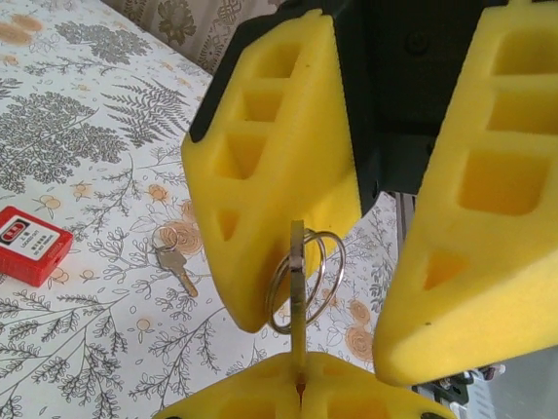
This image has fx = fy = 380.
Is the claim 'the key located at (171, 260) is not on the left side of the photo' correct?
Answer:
no
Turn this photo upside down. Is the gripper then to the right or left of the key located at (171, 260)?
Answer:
left
